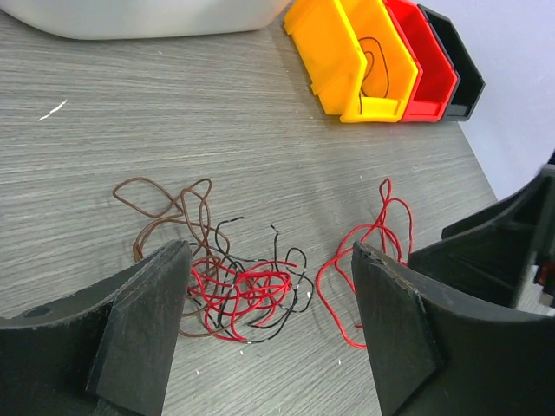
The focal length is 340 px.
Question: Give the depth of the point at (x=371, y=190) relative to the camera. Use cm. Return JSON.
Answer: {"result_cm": 40.6}

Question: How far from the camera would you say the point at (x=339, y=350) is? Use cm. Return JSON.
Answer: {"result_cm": 29.2}

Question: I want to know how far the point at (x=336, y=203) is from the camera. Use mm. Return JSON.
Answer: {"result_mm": 360}

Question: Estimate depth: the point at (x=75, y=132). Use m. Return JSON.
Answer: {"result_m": 0.232}

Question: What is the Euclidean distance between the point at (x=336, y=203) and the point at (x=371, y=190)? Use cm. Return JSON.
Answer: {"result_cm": 7.0}

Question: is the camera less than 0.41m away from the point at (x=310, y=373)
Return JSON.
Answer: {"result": true}

